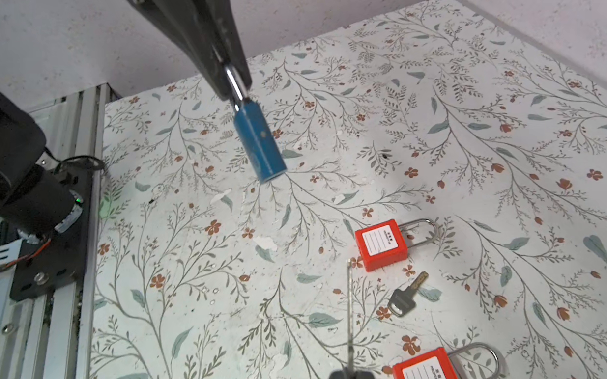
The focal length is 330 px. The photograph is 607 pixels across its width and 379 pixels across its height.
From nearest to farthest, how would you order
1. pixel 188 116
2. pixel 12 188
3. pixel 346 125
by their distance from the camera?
pixel 12 188 < pixel 346 125 < pixel 188 116

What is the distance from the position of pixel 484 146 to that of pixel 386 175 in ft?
0.452

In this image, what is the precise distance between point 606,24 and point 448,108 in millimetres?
270

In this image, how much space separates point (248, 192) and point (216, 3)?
0.945 feet

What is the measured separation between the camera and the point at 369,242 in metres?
0.330

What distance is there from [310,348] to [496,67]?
0.489 meters

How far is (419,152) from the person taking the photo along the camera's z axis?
16.53 inches

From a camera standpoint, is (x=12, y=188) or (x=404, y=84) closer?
(x=12, y=188)

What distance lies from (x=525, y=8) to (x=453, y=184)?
1.397 feet

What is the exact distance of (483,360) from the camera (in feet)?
0.841

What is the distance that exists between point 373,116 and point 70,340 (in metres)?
0.431

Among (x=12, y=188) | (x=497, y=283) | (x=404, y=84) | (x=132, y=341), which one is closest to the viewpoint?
(x=497, y=283)

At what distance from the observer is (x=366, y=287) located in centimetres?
32.2

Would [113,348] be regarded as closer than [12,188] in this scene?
Yes

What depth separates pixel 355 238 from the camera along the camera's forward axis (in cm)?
36.0

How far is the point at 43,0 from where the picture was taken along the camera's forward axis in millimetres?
593

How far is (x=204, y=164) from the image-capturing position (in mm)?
489

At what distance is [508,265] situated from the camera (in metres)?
0.300

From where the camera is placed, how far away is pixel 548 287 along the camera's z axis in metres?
0.278

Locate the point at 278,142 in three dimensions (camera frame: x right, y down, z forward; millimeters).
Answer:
(-31, -63, 488)

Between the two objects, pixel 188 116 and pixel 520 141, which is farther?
pixel 188 116

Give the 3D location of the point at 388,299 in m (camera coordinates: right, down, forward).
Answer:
(0.084, 0.101, 0.308)

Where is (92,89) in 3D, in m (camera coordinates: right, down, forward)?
(-0.381, -0.171, 0.684)
